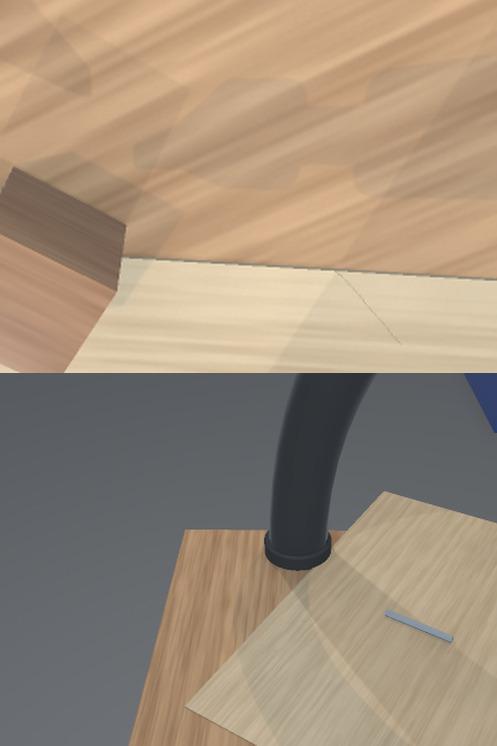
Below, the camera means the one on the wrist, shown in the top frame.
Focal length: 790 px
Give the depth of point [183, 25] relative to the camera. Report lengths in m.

About 0.217 meters.

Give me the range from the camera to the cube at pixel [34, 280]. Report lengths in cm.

Its depth is about 20.2 centimeters.

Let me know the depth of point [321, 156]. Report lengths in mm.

Around 236 millimeters.

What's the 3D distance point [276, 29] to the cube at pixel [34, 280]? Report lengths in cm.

Straight line: 9.3 centimeters.

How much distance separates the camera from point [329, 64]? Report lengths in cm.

About 22.4 centimeters.

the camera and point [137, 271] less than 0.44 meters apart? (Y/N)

Y

